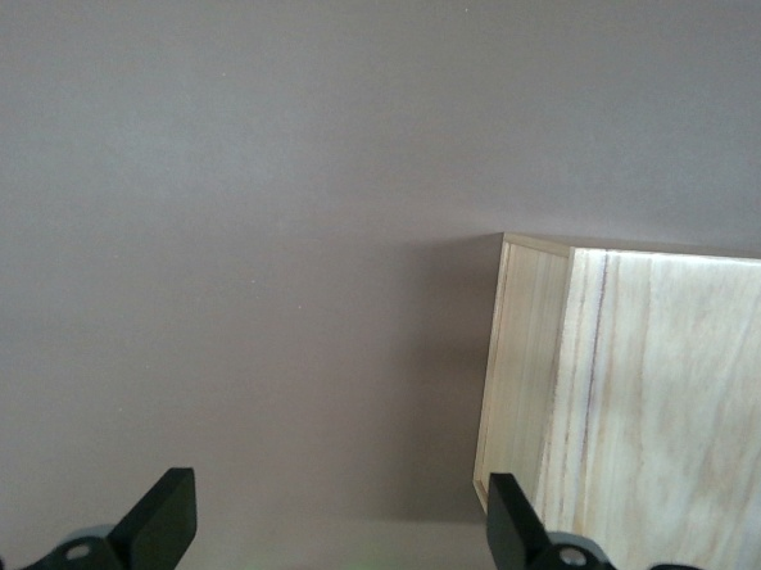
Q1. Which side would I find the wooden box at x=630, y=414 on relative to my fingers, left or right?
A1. right

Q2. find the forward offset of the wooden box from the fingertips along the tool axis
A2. 27.8 cm

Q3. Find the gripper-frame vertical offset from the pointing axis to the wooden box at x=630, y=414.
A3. down: 5.3 cm

